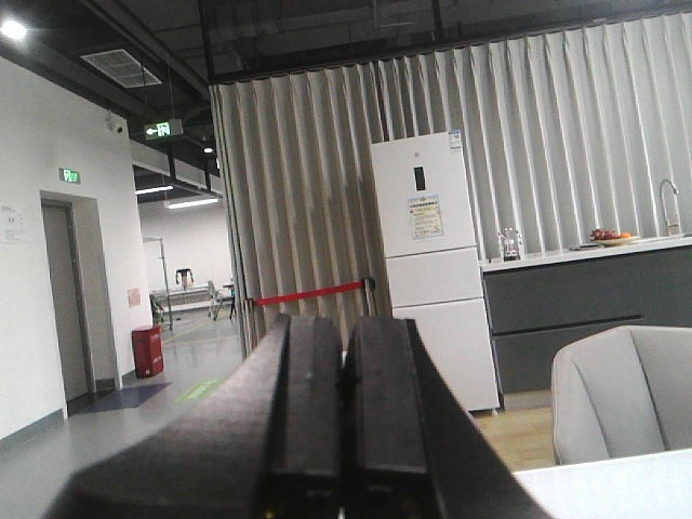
| point (534,322) camera range | 3.5 metres |
| point (659,53) camera range | 3.9 metres |
| point (316,164) camera range | 4.2 metres |
| point (448,298) camera range | 3.4 metres |
| point (351,346) camera range | 0.1 metres |
| point (398,191) camera range | 3.4 metres |
